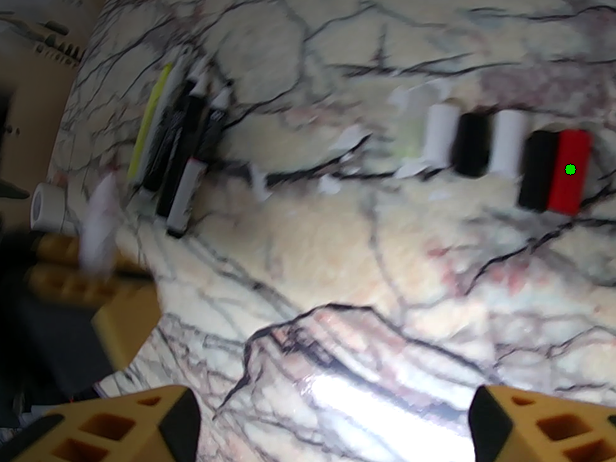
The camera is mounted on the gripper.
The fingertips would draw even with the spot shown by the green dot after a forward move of 3.7 inches.
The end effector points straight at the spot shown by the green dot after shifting 4.0 inches right and 0.3 inches up.
